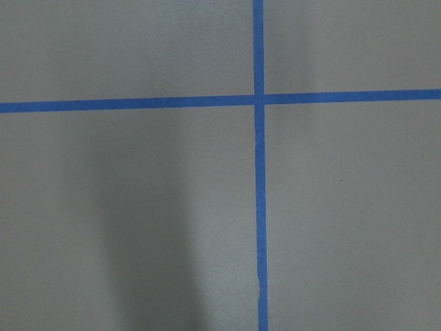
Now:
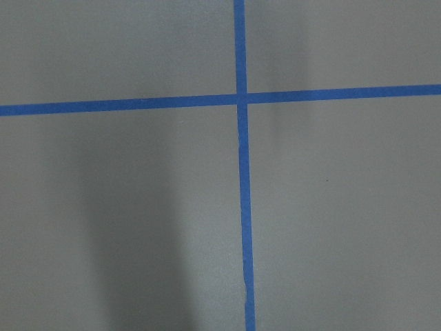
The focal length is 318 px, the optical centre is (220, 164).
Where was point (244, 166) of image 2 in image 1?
[260, 165]
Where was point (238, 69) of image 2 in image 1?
[256, 71]
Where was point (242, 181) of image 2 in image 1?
[257, 179]
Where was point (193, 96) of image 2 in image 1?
[212, 96]
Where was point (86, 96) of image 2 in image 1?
[109, 94]
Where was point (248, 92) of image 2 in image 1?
[265, 93]
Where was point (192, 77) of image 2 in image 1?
[212, 78]
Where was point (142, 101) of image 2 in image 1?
[163, 100]
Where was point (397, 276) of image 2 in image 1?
[408, 276]
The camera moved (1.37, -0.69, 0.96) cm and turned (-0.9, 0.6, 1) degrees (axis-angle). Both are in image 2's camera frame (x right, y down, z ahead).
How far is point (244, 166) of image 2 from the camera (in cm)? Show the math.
Same point in image 1: (260, 165)
Lens distortion: small
With the camera's turn undone = (260, 165) rotated by (0.9, -0.6, -1) degrees = (257, 159)
Shift in x = 257 − 244 = 13 px
Pixels from centre = 257 − 220 = 37 px
Depth = (focal length × move right − pixels from centre × move ahead) ÷ shift = (318 × 1.37 − 37 × 0.96) ÷ 13 = (435.66 − 35.52) ÷ 13 = 400.14 ÷ 13 = 30.8 cm
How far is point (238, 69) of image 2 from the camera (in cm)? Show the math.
Same point in image 1: (256, 71)
Lens distortion: small
With the camera's turn undone = (256, 71) rotated by (0.9, -0.6, -1) degrees = (251, 65)
Shift in x = 251 − 238 = 13 px
Pixels from centre = 251 − 220 = 31 px
Depth = (focal length × move right − pixels from centre × move ahead) ÷ shift = (318 × 1.37 − 31 × 0.96) ÷ 13 = (435.66 − 29.76) ÷ 13 = 405.9 ÷ 13 = 31.2 cm
